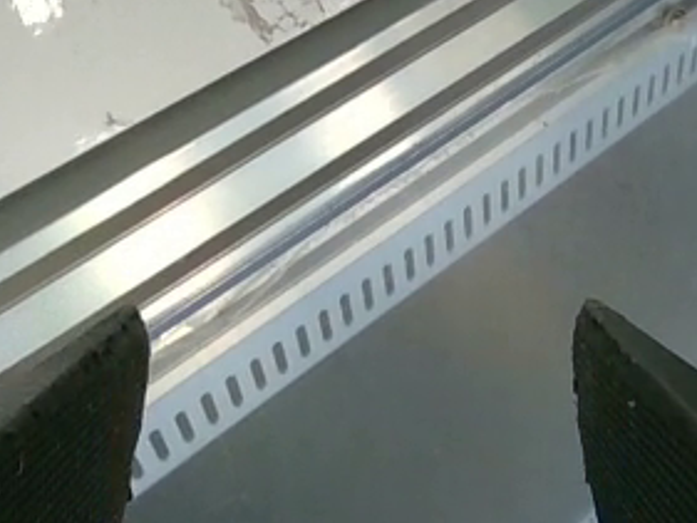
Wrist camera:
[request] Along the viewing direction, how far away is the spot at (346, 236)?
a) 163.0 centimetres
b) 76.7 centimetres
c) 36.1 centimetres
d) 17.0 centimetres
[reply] c
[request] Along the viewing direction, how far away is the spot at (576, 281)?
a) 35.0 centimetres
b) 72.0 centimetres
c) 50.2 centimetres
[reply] c
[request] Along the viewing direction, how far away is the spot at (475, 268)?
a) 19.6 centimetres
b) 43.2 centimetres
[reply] b
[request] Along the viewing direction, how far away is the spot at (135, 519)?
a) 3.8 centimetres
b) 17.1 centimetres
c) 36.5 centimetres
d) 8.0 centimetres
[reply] c
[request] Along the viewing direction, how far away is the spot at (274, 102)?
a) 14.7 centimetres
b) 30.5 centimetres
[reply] b
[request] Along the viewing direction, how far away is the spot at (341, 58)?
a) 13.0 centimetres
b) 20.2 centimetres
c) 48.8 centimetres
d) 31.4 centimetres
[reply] d
